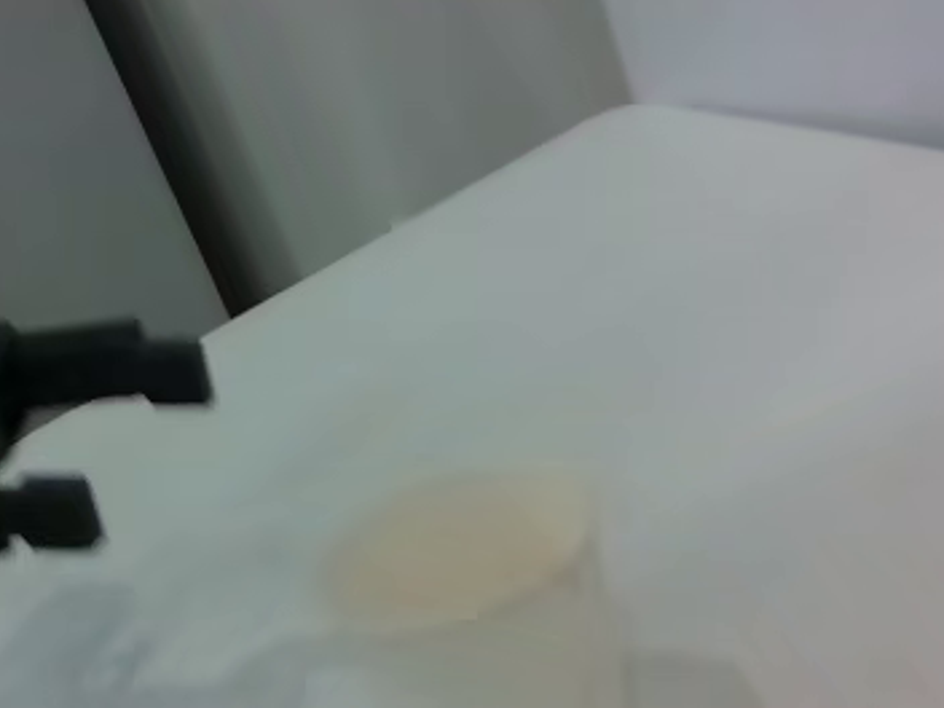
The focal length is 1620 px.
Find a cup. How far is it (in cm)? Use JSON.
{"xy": [532, 693], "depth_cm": 39.8}
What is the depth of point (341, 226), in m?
1.60
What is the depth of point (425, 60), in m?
1.27
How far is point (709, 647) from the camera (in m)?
0.47
